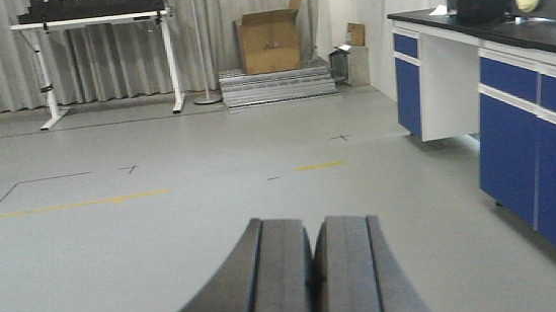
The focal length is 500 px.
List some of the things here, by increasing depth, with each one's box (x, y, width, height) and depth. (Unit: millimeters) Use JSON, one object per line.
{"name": "blue and white cabinet", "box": [392, 22, 87, 119], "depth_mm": 2648}
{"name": "gray stacked panel", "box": [219, 62, 119, 47], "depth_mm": 4374}
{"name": "cardboard box", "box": [346, 23, 20, 24], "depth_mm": 4511}

